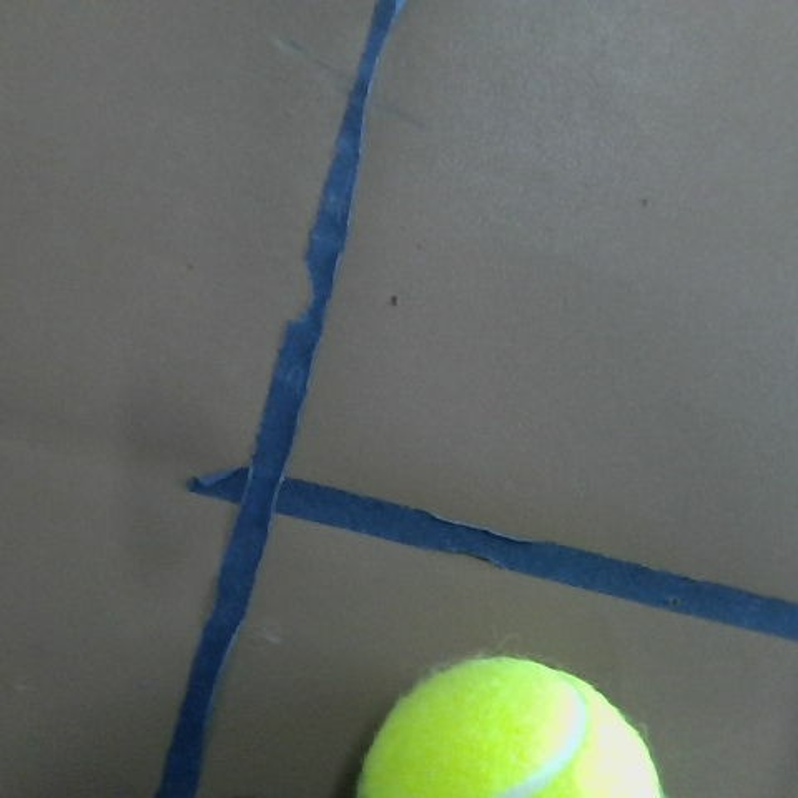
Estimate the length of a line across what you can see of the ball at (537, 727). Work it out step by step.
True size ≈ 5.5 cm
Opposite edges: (381, 727), (632, 727)
Size in the image = 632 − 381 = 251 px
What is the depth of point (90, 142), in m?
0.207
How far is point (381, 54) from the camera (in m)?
0.212
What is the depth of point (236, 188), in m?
0.208
